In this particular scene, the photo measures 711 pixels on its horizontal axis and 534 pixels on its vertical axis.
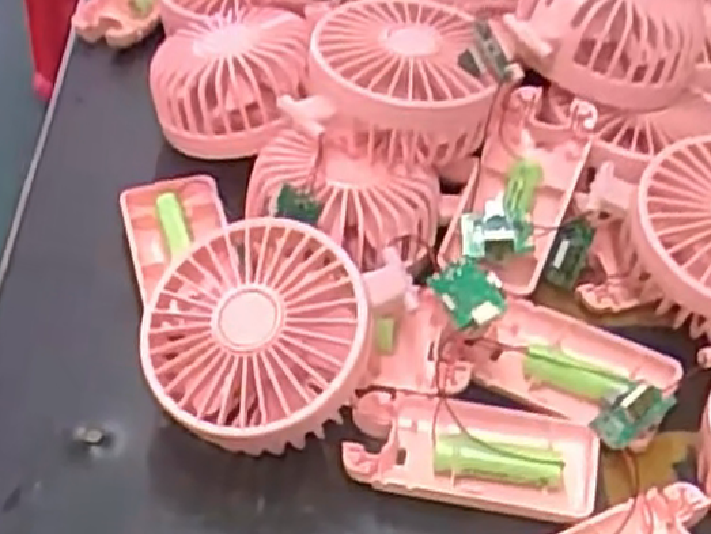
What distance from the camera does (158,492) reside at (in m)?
0.413

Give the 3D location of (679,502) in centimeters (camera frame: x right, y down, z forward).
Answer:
(11.9, 8.7, 38.9)

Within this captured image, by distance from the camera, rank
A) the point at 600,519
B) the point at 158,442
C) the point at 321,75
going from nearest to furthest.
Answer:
the point at 600,519 → the point at 158,442 → the point at 321,75

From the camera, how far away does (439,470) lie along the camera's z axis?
40.6 cm

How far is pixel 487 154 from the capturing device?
49.3 centimetres

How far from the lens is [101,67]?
0.615 metres

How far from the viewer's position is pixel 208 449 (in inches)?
16.64

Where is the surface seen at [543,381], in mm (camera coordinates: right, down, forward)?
(77, 47, 435)

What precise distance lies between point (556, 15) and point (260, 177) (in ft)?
0.515

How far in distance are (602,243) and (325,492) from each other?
0.188 metres

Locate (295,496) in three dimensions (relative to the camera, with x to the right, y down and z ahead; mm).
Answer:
(-23, 88, 407)

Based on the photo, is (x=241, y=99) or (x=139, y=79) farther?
(x=139, y=79)

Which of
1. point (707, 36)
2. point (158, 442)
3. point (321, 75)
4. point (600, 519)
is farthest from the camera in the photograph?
point (707, 36)

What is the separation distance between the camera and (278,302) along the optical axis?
1.327 feet

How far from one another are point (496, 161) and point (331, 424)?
0.533 ft

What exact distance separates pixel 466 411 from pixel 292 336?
3.01 inches

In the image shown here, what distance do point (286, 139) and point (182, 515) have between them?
0.180m

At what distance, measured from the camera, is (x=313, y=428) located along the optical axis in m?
0.392

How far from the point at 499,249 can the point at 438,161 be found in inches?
2.22

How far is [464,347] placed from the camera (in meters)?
0.444

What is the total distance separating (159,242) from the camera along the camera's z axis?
509mm

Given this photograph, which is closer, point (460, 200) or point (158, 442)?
point (158, 442)

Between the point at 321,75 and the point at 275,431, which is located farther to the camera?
the point at 321,75
